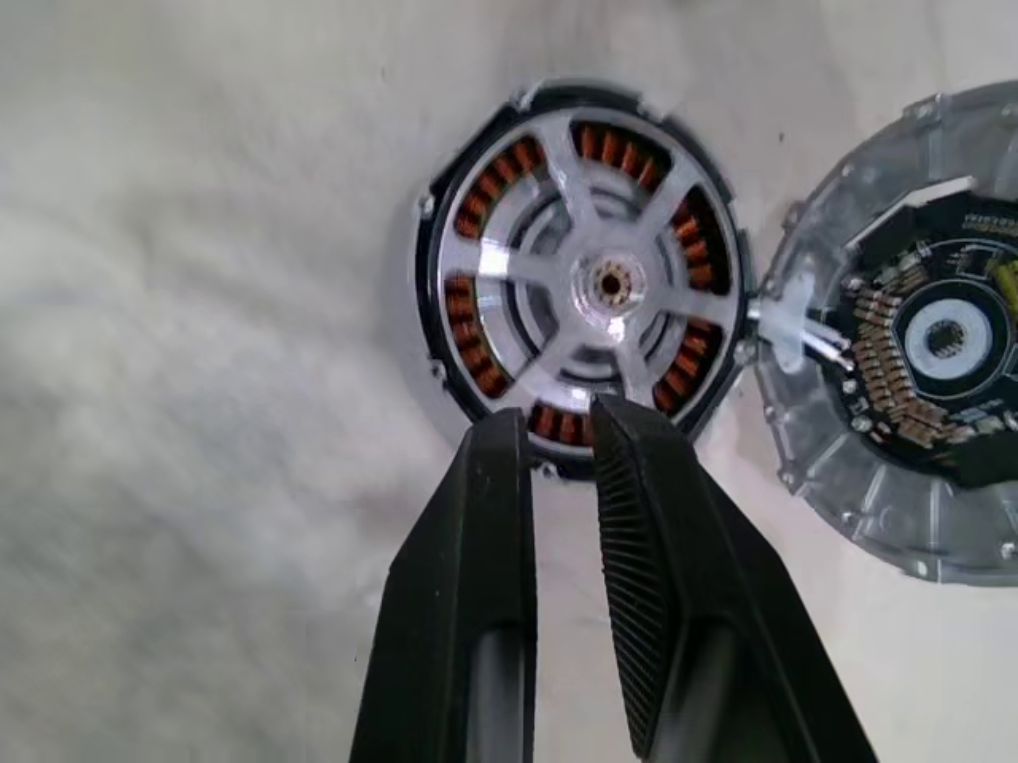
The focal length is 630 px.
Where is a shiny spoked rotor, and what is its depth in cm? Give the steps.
Pixel: (581, 269)
Edge pixels: (428, 334), (730, 215)
Span in pixels = sqrt((730 - 428)^2 + (334 - 215)^2) = 325 px
Actual span: about 7.5 cm
Depth = focal length * actual span / span in pixels = 630 * 7.5 / 325 = 14.5 cm
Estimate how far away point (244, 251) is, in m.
0.14
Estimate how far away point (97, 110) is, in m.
0.13
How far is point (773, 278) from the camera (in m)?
0.15
